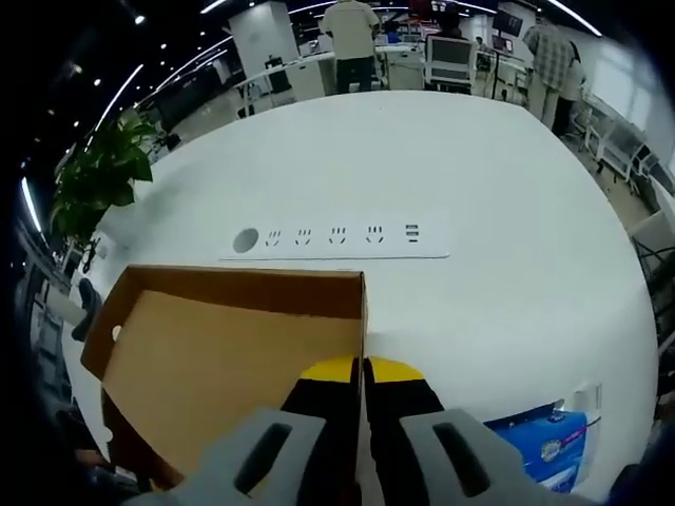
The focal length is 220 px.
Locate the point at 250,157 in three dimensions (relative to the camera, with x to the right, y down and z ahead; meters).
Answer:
(-0.255, -0.244, 0.460)

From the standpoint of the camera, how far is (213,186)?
1.394 feet

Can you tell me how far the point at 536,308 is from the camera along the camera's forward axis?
19.3cm

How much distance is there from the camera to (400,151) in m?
0.377

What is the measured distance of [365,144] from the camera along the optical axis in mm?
402

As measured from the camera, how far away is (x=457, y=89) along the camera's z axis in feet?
5.316

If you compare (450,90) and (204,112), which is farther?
(204,112)

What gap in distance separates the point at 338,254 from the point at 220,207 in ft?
0.914

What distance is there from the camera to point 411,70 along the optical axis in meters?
1.821

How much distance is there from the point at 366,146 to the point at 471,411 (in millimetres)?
453

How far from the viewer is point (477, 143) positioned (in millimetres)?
375

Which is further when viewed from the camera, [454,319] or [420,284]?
[420,284]

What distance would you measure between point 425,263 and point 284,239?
0.189 metres

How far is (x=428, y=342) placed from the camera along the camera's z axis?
202mm

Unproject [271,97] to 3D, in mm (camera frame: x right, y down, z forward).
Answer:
(-1558, -2988, 3135)

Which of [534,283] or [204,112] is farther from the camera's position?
[204,112]

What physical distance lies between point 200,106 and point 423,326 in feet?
21.618

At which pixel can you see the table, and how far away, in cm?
[476, 210], 28.0 cm
